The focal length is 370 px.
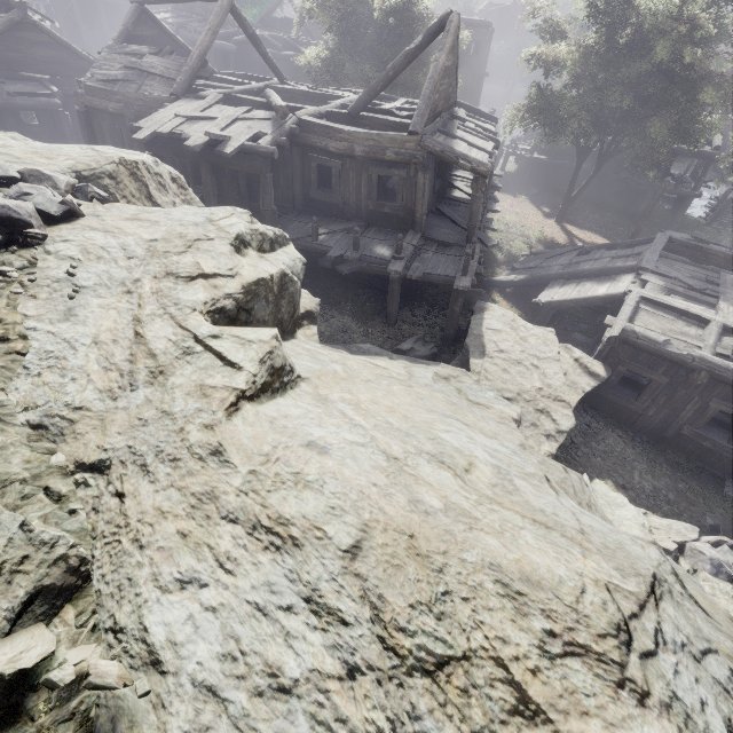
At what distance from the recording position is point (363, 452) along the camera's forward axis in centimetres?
266

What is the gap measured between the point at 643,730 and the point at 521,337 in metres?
10.5

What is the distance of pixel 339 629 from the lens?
174cm

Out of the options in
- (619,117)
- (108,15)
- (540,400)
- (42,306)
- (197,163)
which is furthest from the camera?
(108,15)

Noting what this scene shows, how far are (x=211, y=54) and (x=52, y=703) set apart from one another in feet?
128

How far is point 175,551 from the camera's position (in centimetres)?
200

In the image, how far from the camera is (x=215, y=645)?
1695 mm

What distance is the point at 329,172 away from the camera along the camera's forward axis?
15.9 meters

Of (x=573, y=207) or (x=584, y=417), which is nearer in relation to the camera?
(x=584, y=417)

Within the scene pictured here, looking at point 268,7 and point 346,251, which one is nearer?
point 346,251

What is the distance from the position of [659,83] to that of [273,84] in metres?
18.3

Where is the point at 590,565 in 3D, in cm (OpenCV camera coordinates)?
(133, 118, 217)

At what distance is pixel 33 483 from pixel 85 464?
28cm

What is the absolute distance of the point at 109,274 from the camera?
3.86 metres

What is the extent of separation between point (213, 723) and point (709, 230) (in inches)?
1559

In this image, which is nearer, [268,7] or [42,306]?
[42,306]

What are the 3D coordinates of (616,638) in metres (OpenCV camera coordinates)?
(1.27, 1.38, 1.87)

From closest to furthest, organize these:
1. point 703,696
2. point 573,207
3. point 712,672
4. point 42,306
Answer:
point 703,696 → point 712,672 → point 42,306 → point 573,207

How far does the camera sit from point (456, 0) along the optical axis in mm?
60969

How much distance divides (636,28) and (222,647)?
27.0 m

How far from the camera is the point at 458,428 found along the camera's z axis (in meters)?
3.47

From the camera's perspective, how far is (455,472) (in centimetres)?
271

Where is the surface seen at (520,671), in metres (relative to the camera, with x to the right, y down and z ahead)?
(0.72, 1.42, 1.71)
